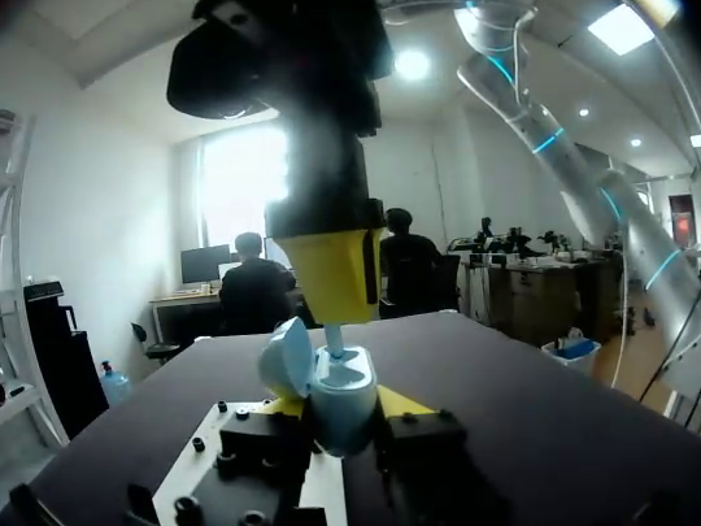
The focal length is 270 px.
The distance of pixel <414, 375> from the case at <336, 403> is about 1.0 ft.
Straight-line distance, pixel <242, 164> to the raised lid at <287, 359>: 9.7 ft.
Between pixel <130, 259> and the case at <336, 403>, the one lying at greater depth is pixel <130, 259>.
